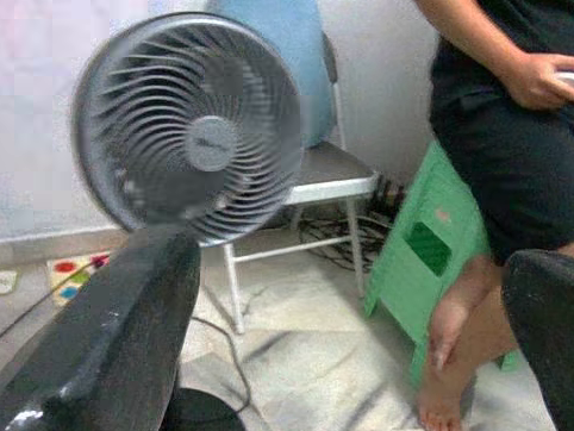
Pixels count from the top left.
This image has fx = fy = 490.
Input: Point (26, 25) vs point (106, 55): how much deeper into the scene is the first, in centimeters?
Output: 59.4
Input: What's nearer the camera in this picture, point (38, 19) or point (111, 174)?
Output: point (111, 174)
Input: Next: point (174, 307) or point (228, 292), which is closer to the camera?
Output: point (174, 307)
